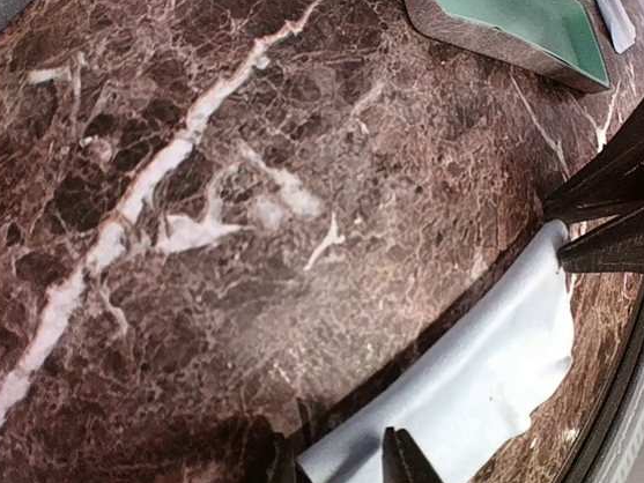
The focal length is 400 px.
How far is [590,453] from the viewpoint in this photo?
0.179 m

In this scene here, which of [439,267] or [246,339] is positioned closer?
[246,339]

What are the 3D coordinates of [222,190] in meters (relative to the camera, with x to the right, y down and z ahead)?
(-0.024, -0.013, 0.095)

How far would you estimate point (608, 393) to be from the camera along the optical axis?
191 millimetres

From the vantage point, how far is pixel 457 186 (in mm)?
132

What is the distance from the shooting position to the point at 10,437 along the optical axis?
6.5 centimetres

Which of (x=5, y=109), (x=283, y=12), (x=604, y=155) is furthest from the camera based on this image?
(x=604, y=155)

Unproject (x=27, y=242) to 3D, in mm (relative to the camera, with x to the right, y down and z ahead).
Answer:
(-66, 0, 72)

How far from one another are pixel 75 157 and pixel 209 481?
0.086 m

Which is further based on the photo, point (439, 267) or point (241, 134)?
point (439, 267)

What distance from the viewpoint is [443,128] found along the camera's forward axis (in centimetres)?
13.2

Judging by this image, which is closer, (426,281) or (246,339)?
(246,339)

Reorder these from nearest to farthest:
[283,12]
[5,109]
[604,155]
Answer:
[5,109], [283,12], [604,155]

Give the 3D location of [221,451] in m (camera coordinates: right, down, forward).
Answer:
(-0.026, 0.053, 0.089)

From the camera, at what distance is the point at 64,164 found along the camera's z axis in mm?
77

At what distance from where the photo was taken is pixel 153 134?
0.288ft

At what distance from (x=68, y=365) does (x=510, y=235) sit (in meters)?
0.152

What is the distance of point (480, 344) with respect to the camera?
0.400 ft

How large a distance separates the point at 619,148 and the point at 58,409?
0.198 metres

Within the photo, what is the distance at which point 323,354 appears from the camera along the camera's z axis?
0.104 meters

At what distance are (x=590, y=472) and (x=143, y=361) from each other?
25.7cm

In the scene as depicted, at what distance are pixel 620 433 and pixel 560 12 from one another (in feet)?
0.924

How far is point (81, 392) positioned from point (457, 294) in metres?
0.116
